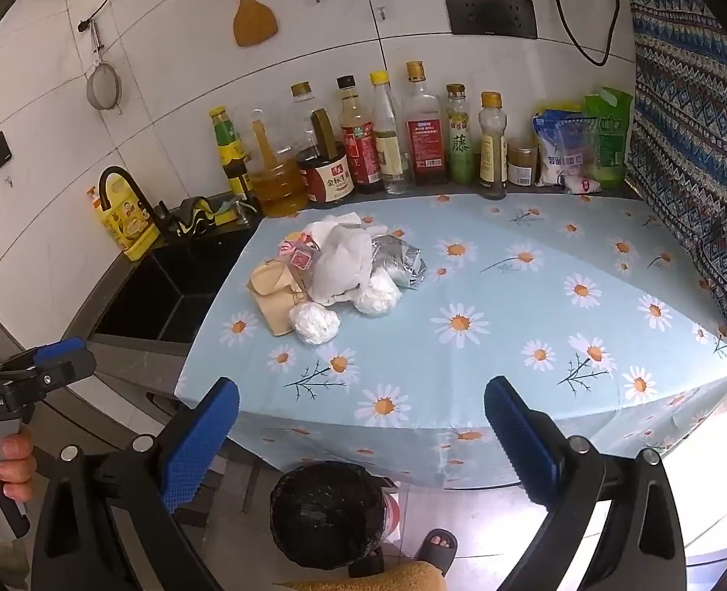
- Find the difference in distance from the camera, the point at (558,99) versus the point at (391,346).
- Looks like 7.4 cm.
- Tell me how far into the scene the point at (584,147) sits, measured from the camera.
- That's 42.9 cm.
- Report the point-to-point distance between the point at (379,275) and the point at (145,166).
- About 80.2 cm, straight-line.
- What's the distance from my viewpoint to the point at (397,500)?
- 91.6 cm or so.
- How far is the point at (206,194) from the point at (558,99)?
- That's roughly 89.1 cm.
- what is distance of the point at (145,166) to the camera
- Depth: 65.6 cm.
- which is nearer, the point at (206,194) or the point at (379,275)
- Going with the point at (379,275).
